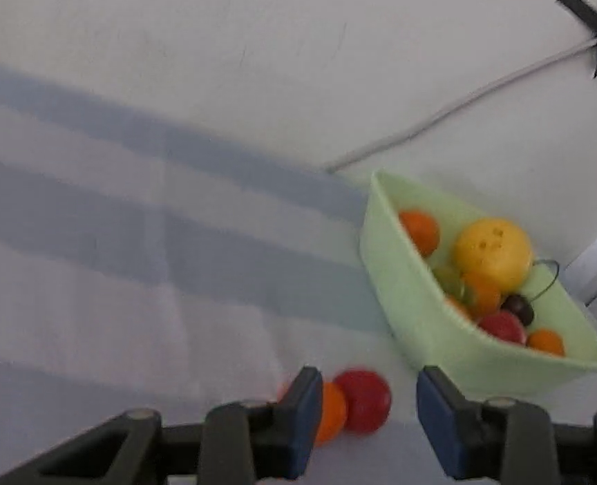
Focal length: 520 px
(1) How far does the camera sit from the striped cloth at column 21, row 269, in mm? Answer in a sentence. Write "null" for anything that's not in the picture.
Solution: The striped cloth at column 21, row 269 is at a depth of 199 mm.
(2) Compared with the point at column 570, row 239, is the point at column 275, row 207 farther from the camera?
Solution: nope
